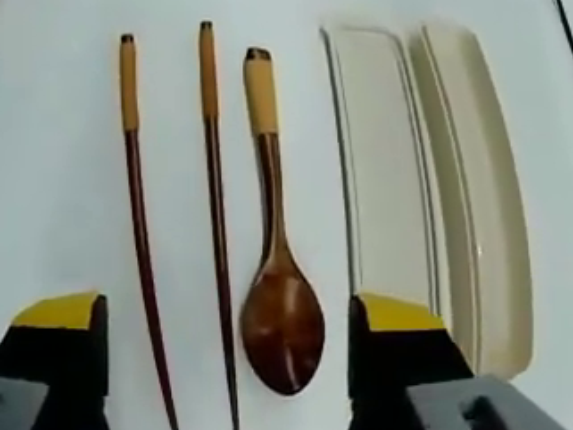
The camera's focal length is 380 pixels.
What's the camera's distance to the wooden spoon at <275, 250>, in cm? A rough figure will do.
approximately 19 cm
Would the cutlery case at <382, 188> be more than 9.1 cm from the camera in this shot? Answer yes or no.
yes
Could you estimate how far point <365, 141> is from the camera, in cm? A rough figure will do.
approximately 22 cm
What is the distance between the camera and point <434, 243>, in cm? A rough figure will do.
approximately 22 cm
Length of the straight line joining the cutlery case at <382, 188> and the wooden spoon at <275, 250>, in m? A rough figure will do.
approximately 0.07 m
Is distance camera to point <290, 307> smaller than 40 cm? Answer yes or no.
yes
